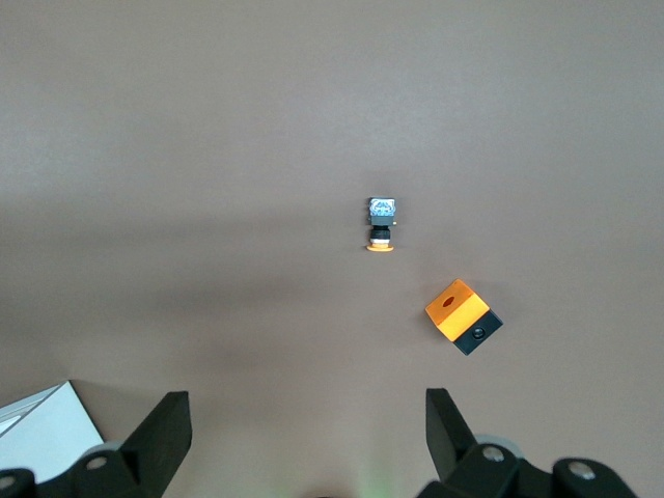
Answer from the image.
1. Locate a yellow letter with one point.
I can't answer that: there isn't a yellow letter in the photo.
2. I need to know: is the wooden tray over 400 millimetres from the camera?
This photo doesn't show any wooden tray.
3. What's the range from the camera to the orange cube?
~564 millimetres
